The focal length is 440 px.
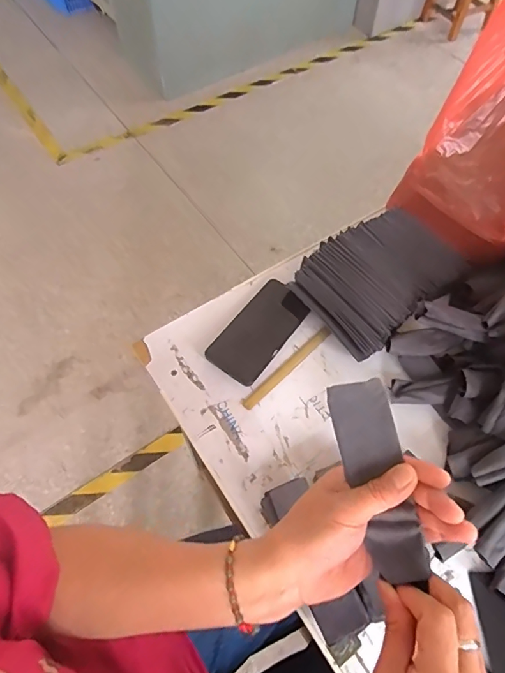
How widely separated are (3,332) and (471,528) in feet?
5.25

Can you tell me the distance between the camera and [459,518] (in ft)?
0.93

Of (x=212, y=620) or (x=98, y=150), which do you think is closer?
(x=212, y=620)

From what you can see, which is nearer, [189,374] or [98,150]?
[189,374]

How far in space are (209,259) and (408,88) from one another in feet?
4.51

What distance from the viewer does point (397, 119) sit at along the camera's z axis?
207.8 centimetres

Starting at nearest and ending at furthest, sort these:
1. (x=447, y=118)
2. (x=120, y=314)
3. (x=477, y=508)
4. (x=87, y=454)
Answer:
(x=477, y=508)
(x=447, y=118)
(x=87, y=454)
(x=120, y=314)

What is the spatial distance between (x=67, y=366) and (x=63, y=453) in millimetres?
281

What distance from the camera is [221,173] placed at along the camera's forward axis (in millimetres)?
1872

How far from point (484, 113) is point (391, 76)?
2015 mm

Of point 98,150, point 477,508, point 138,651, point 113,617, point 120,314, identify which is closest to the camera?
point 113,617

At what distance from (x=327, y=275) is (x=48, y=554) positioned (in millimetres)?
465

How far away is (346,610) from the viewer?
427 mm

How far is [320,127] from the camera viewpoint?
6.535 ft

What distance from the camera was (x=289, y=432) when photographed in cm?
55.7

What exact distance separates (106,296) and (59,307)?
0.17m

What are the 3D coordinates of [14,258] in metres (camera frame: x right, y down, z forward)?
(-0.935, -0.308, 1.734)

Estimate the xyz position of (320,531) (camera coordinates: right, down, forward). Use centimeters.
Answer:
(4.7, 13.3, 29.9)

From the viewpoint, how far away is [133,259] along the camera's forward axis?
1.72 metres

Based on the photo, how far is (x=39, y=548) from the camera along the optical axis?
1.055ft

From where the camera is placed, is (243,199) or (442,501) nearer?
(442,501)

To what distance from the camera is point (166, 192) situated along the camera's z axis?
182.4 centimetres

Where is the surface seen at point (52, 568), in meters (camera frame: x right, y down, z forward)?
(-0.147, 0.170, 0.324)
